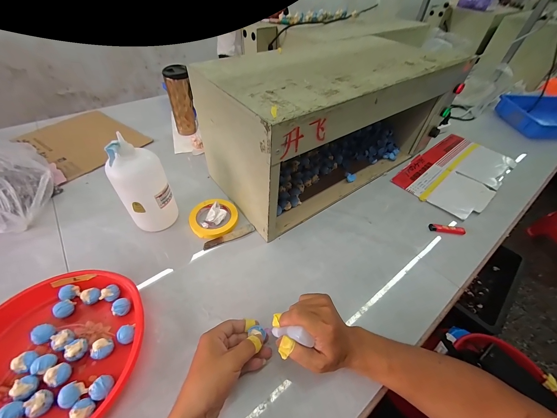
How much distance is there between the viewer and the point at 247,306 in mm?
436

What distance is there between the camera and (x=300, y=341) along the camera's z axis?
314 mm

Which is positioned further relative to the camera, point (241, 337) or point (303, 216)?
point (303, 216)

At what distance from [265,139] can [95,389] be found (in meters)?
0.42

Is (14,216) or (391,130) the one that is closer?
(14,216)

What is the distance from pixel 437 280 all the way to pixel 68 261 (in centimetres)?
74.8

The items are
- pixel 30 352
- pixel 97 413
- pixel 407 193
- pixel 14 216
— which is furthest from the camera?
pixel 407 193

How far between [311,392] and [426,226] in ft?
1.46

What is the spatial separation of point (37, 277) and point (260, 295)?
43.7 centimetres

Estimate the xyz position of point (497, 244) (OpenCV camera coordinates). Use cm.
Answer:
(50.9, 8.2, 55.3)

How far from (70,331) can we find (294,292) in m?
0.37

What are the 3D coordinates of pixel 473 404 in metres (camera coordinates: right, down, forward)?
(0.254, 0.255, 0.310)

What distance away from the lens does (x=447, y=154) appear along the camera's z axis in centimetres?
76.2

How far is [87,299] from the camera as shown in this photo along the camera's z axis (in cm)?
40.7

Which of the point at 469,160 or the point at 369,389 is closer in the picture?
the point at 369,389

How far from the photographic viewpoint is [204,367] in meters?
0.30

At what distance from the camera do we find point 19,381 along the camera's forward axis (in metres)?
0.32

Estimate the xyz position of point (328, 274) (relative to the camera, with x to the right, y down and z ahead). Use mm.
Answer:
(102, 132, 480)

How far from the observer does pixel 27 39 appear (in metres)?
1.34

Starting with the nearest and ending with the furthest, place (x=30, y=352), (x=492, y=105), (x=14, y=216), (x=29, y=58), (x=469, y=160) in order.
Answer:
1. (x=30, y=352)
2. (x=14, y=216)
3. (x=469, y=160)
4. (x=492, y=105)
5. (x=29, y=58)

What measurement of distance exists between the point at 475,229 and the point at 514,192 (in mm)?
254

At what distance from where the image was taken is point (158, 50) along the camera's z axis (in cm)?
176.6

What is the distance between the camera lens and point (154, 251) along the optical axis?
49.3 cm
